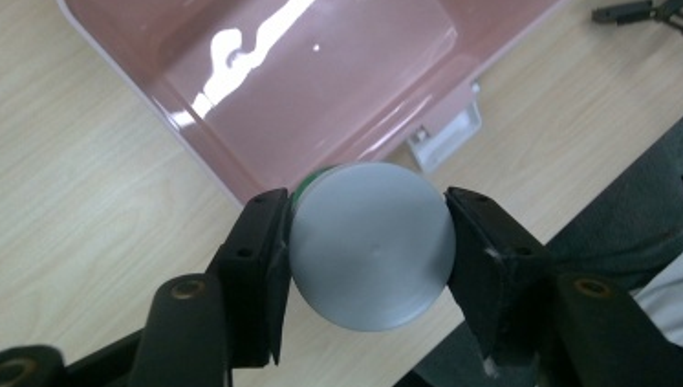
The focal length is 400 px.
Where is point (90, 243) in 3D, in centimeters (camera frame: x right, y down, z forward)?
(-18.7, 3.7, 28.7)

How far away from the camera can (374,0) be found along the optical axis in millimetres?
310

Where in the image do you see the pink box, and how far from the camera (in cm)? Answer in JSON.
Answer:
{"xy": [326, 57], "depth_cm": 30.7}

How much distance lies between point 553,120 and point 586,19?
0.302 ft

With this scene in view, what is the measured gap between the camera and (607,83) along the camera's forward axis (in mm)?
363

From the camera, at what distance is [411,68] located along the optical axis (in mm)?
321

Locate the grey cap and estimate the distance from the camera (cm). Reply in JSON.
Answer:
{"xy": [368, 244], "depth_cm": 8.8}

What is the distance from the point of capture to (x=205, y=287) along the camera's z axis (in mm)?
68

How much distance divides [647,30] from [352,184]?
0.42 metres

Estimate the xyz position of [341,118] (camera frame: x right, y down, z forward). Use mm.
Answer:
(0, -59, 314)

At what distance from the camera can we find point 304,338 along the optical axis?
0.33 meters

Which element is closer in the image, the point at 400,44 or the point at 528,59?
the point at 400,44

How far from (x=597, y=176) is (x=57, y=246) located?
45.6 centimetres

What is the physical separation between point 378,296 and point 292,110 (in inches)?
9.38

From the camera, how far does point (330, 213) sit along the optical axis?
88 mm

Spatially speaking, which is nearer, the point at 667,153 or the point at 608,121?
the point at 608,121

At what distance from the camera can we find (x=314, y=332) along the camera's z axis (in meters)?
0.33

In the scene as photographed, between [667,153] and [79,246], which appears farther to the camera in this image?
[667,153]

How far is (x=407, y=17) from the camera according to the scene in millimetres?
316
